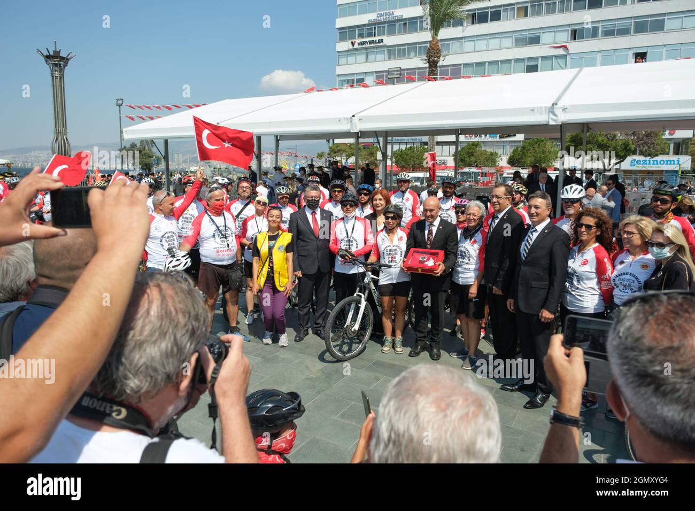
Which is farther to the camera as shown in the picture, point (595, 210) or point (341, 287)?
point (341, 287)

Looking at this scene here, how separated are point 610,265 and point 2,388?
4.63m

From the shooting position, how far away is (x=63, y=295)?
1.58 metres

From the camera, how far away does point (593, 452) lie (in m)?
3.66

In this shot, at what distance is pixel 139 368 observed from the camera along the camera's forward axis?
42.8 inches

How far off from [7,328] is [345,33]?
6147cm

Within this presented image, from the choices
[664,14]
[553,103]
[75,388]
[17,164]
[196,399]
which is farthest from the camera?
[664,14]

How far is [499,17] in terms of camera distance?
4609 cm

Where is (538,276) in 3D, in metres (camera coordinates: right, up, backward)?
(1.88, -0.20, -4.44)

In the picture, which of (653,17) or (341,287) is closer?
(341,287)

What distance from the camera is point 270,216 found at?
19.4 ft

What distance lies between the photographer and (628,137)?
1724 inches

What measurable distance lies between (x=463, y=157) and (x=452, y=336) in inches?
1925

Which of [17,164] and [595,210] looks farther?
[17,164]

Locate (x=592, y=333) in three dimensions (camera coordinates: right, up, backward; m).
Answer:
(0.79, -0.25, -1.44)

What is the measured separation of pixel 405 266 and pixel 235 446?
4351mm

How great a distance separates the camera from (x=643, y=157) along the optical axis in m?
35.1

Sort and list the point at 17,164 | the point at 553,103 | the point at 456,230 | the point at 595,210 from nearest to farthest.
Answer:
the point at 595,210, the point at 456,230, the point at 553,103, the point at 17,164

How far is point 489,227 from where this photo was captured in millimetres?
5207

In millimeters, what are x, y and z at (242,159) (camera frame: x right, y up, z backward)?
(-1842, 1683, -7875)

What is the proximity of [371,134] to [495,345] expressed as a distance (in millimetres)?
9269

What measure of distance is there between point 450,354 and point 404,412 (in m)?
4.86

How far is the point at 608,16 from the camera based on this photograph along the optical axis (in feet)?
133
